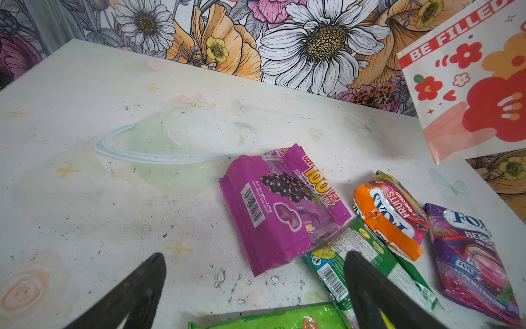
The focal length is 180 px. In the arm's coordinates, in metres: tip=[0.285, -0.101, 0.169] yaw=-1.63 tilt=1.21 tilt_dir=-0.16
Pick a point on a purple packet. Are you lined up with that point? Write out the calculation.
Purple packet: pixel (289, 210)
Where the gripper would land, going straight down: (219, 305)
Error right in the picture: about 0.068 m
Error up in the picture: about 0.082 m
Picture right, in the arm's axes = (cos(yaw), sin(yaw)) = (cos(-1.63), sin(-1.63)) = (-0.059, -0.998)
Picture up, in the arm's axes = (-sin(yaw), cos(yaw)) = (0.998, -0.059)
Move = error right * picture right + error up * picture up = 0.068 * (-0.059, -0.998) + 0.082 * (0.998, -0.059) = (0.078, -0.073) m
New position = tip + move = (0.285, -0.101) + (0.078, -0.073) = (0.363, -0.174) m
Distance to move = sqrt(0.078^2 + (-0.073)^2) = 0.107 m
Lined up (within 0.02 m)? 0.107 >= 0.02, so no
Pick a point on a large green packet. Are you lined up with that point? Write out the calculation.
Large green packet: pixel (357, 239)
Where the gripper would land, going straight down: (219, 305)
Error right in the picture: about 0.195 m
Error up in the picture: about 0.076 m
Picture right, in the arm's axes = (cos(yaw), sin(yaw)) = (cos(-1.63), sin(-1.63)) = (-0.059, -0.998)
Picture up, in the arm's axes = (-sin(yaw), cos(yaw)) = (0.998, -0.059)
Move = error right * picture right + error up * picture up = 0.195 * (-0.059, -0.998) + 0.076 * (0.998, -0.059) = (0.064, -0.199) m
New position = tip + move = (0.285, -0.101) + (0.064, -0.199) = (0.349, -0.300) m
Distance to move = sqrt(0.064^2 + (-0.199)^2) = 0.209 m
Lined up (within 0.02 m)? 0.209 >= 0.02, so no
